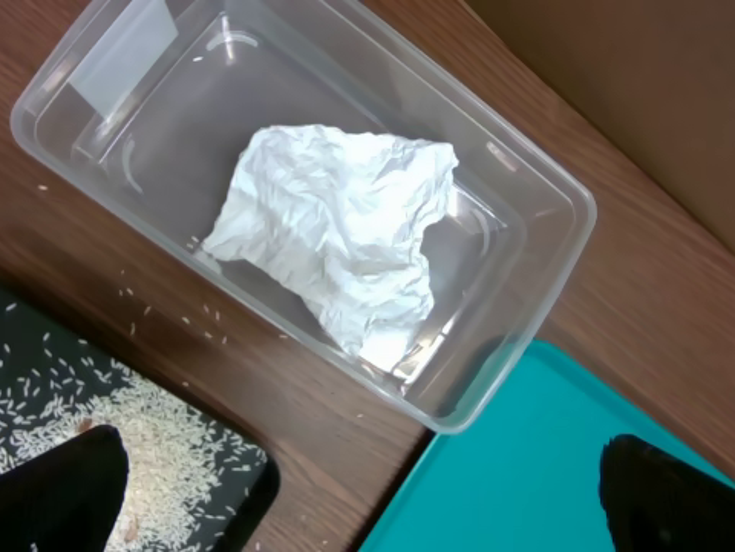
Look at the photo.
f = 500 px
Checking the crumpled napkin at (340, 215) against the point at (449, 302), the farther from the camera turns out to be the point at (449, 302).
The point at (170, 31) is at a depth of 340 mm.
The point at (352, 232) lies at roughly 355 mm from the camera.
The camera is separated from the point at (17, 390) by 345 mm.
